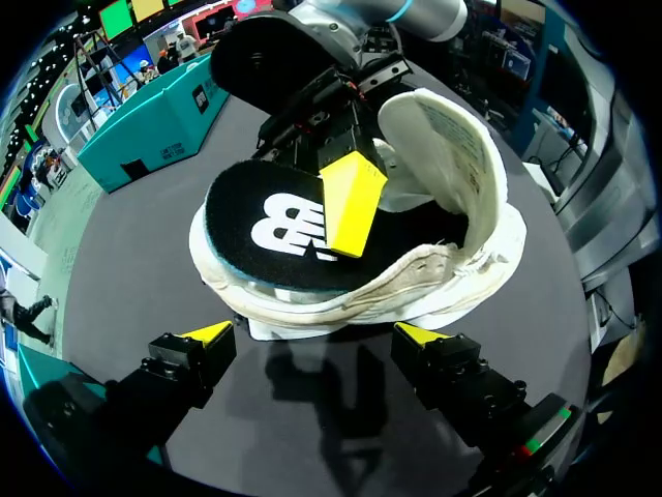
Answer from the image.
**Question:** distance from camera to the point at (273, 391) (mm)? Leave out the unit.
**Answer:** 155

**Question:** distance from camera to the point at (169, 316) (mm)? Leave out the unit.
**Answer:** 189

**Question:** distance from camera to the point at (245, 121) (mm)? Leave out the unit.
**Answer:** 351

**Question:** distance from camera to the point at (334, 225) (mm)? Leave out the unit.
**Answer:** 85

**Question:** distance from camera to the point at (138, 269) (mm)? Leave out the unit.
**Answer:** 219

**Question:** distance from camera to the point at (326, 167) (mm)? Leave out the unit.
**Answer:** 92

